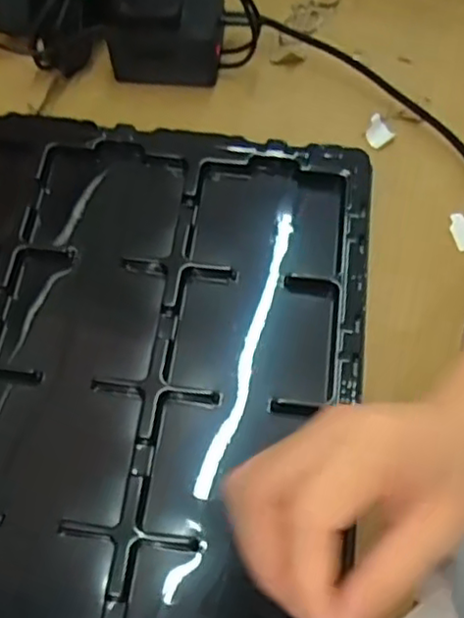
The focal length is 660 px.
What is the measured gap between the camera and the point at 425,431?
0.252 m

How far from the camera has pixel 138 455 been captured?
1.198 feet

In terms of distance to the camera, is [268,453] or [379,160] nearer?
[268,453]

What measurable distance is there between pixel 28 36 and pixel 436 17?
31.4 centimetres

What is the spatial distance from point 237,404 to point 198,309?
0.221ft

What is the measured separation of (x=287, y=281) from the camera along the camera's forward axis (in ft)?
1.352

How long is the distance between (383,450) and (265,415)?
13.9cm

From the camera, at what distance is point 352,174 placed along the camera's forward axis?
0.445m

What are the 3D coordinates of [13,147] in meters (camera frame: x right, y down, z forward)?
(-0.155, -0.114, 0.468)

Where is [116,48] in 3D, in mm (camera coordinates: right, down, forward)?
(-85, -192, 491)

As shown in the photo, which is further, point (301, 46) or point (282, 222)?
point (301, 46)

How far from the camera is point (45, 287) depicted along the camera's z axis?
0.423m

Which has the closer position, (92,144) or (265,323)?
(265,323)

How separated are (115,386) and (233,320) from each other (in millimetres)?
84

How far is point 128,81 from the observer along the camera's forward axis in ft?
1.665

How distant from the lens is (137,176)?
18.10 inches

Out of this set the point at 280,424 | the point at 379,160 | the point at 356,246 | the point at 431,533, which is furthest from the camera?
the point at 379,160

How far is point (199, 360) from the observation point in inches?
15.38

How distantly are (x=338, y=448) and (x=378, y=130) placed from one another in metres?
0.294

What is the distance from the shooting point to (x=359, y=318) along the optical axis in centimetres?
40.2

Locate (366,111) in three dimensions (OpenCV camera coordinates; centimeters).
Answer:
(9.8, -14.4, 48.7)

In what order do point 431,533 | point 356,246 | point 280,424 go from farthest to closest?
point 356,246 → point 280,424 → point 431,533

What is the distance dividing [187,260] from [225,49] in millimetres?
202
